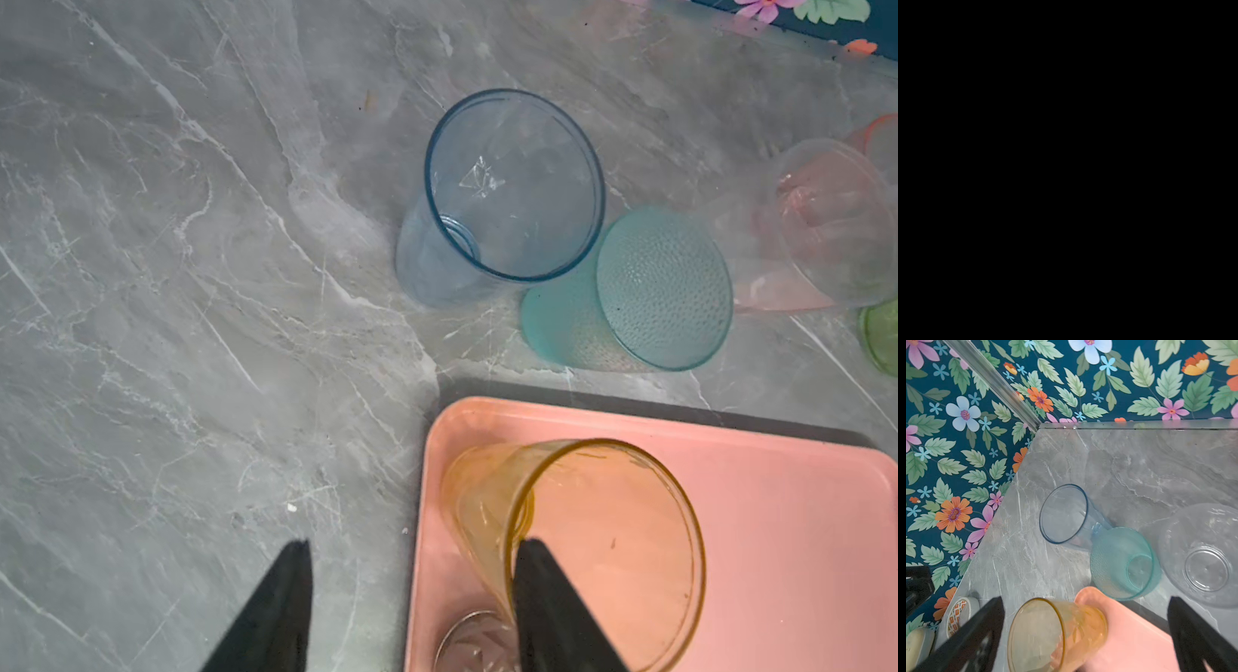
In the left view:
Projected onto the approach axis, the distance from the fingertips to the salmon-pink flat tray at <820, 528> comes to 0.19 m.
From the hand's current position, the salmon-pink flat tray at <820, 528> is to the right.
